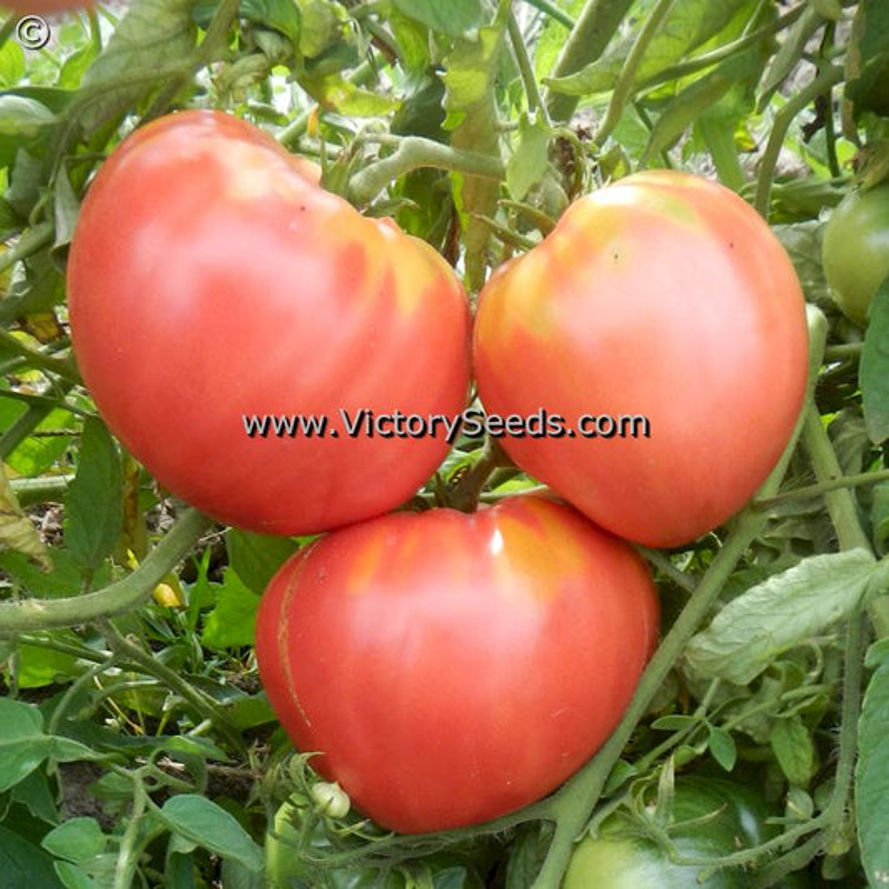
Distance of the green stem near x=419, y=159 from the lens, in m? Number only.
0.442

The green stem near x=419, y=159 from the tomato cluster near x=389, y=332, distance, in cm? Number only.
5.5

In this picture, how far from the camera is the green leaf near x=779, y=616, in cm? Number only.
39.5

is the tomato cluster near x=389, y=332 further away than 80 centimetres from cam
No.

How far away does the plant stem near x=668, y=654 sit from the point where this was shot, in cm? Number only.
44.2

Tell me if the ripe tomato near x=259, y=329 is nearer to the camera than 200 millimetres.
No.

